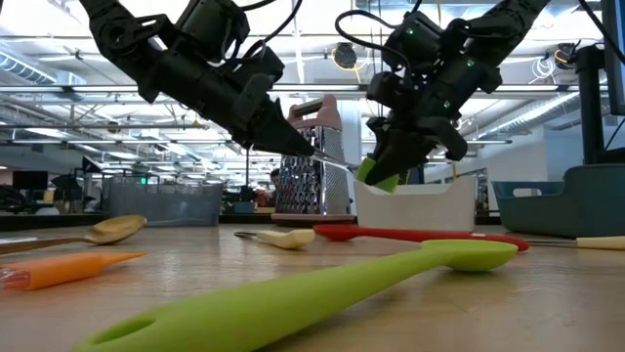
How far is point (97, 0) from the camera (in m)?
0.378
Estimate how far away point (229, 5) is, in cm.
37.5
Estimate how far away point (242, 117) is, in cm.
30.5
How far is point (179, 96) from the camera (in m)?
0.373
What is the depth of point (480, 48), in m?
0.404
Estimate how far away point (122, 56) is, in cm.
36.3
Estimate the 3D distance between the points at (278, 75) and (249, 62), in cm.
5.2
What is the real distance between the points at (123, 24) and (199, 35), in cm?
8.2
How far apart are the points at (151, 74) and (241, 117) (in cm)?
14.3
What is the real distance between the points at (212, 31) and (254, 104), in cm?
13.2
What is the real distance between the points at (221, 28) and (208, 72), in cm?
5.6
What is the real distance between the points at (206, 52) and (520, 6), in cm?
38.6
